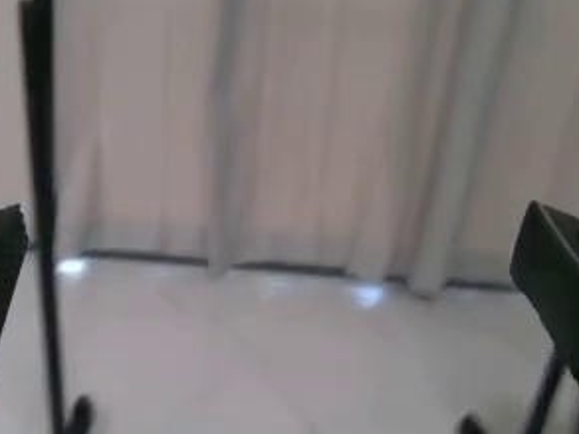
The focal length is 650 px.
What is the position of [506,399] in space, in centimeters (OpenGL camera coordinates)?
(44.5, -37.8, -136.6)

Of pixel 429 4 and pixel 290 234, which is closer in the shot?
pixel 429 4

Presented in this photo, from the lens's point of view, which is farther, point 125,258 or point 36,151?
point 125,258

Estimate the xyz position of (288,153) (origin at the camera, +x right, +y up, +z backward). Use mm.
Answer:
(-5, 158, -1634)

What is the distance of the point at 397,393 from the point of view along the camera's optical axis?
1.330 m

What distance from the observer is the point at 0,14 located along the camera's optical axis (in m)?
1.414

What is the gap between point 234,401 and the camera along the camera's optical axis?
124.1cm

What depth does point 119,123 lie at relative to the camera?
61.73 inches

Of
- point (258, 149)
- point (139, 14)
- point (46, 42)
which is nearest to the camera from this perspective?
point (46, 42)

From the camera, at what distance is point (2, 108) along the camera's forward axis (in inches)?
59.39

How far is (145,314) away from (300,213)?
1.600 ft

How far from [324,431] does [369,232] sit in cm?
60.8

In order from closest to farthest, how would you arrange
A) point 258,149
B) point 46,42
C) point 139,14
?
point 46,42 → point 139,14 → point 258,149

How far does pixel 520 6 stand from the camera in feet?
4.864

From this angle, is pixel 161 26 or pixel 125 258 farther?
pixel 125 258

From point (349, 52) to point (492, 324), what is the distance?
0.749 m

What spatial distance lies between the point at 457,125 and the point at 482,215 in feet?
0.928

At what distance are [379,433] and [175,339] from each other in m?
0.479

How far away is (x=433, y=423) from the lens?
1.259 metres

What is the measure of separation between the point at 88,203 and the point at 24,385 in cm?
55.9

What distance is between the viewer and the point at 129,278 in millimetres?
1614

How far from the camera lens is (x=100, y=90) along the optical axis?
1529mm

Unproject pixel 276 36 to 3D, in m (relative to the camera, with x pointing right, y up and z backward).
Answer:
(-0.032, 0.416, -1.512)
